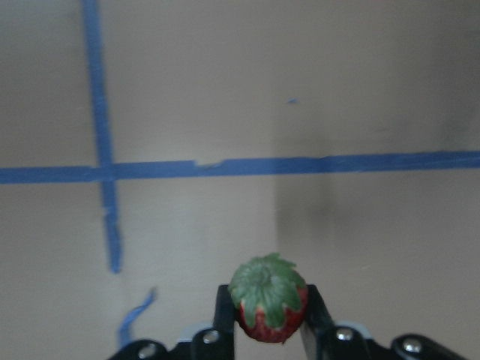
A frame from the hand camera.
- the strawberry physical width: 3 centimeters
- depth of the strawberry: 12 centimeters
